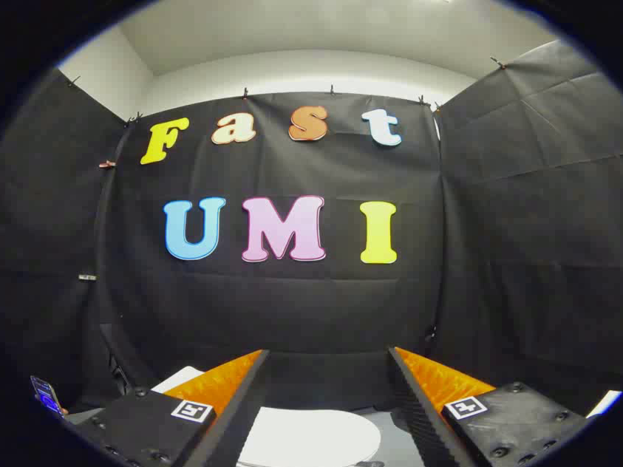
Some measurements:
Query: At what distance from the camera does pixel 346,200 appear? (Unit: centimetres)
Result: 105.7 cm.
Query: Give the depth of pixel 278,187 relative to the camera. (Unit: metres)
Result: 1.067 m.
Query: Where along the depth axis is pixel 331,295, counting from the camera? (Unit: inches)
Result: 38.4 in.
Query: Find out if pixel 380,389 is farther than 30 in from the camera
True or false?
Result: True.
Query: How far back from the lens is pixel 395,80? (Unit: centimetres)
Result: 123.9 cm.
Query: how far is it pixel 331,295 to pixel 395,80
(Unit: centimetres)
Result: 157.9 cm.
